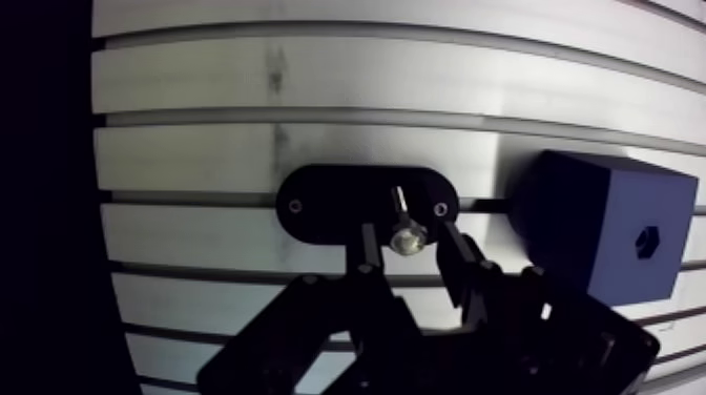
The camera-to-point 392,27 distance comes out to 21.5 centimeters.
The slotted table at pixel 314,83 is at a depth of 21.7 centimeters.
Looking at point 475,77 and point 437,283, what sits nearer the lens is point 475,77.
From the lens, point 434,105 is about 22.0 centimeters away.
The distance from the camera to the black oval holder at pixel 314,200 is 22.1 centimeters.
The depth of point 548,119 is 22.1 centimeters.
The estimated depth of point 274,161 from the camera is 22.8 centimeters.
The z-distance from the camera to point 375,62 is 21.4 centimeters.
